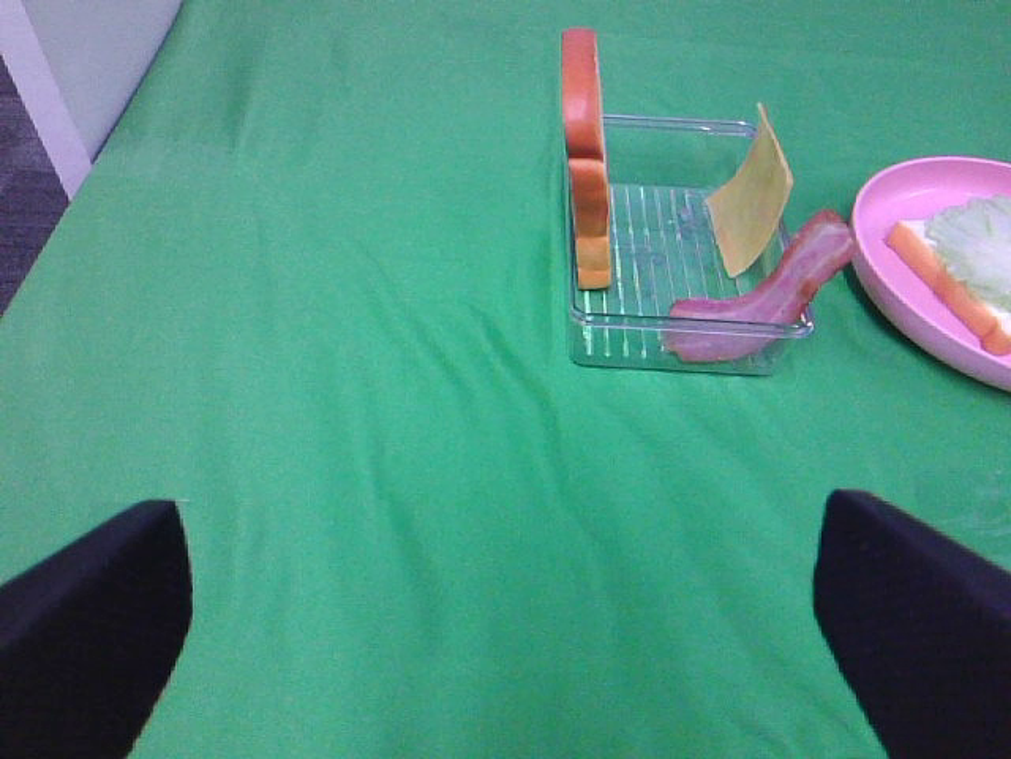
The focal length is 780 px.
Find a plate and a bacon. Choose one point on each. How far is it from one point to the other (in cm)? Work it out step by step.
Plate: pixel (918, 188), depth ≈ 56.3 cm
Bacon: pixel (823, 245), depth ≈ 42.8 cm
Difference in the image plane ≈ 13.5 cm
Depth difference = 56.3 - 42.8 = 13.5 cm
Distance = √(difference in the image plane² + depth difference²) = √(13.5² + 13.5²) = 19.1 cm
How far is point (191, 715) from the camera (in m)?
0.330
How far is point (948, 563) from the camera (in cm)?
9.4
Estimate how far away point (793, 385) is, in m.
0.462
